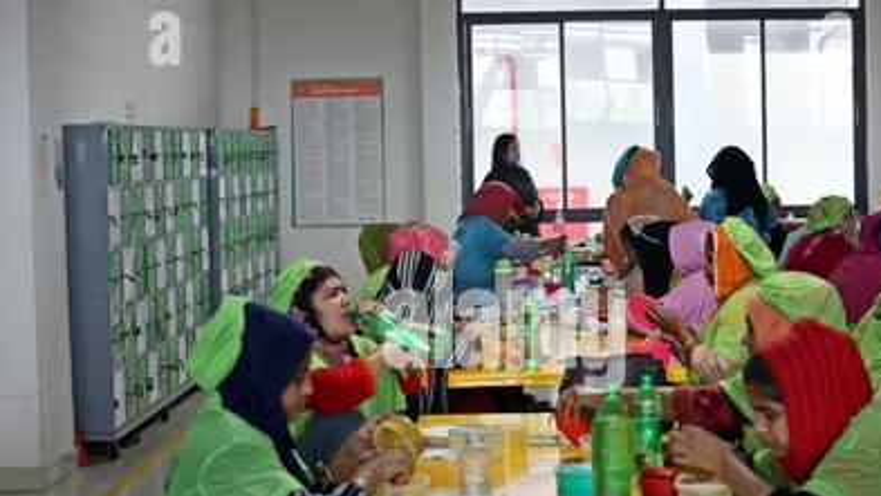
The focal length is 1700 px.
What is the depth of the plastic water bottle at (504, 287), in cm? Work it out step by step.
Opposite edges: (502, 258), (502, 316)
Physical span ≈ 30.8 cm
Apparent span = 316 - 258 = 58 px
Distance = focal length × physical span / apparent span = 1700 × 30.8 / 58 = 902.8 cm
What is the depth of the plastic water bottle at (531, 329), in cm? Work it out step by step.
Opposite edges: (530, 290), (531, 370)
Physical span ≈ 32.3 cm
Apparent span = √((531 - 530)² + (370 - 290)²) = 80 px
Distance = focal length × physical span / apparent span = 1700 × 32.3 / 80 = 686.4 cm
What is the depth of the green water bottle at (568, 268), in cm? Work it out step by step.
Opposite edges: (568, 250), (569, 290)
Physical span ≈ 24.3 cm
Apparent span = √((569 - 568)² + (290 - 250)²) = 40 px
Distance = focal length × physical span / apparent span = 1700 × 24.3 / 40 = 1032.8 cm
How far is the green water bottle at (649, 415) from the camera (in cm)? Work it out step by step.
Opposite edges: (645, 375), (650, 467)
Physical span ≈ 24.5 cm
Apparent span = √((650 - 645)² + (467 - 375)²) = 92 px
Distance = focal length × physical span / apparent span = 1700 × 24.5 / 92 = 452.7 cm
